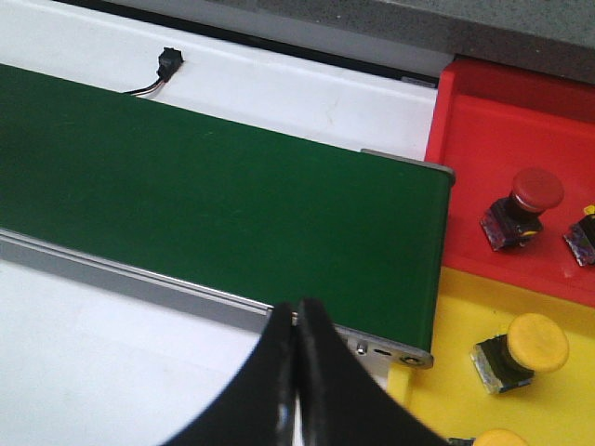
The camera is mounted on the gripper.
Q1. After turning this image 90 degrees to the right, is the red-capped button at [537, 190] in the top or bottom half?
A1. bottom

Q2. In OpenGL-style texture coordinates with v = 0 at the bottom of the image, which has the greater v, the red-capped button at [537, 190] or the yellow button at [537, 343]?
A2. the red-capped button

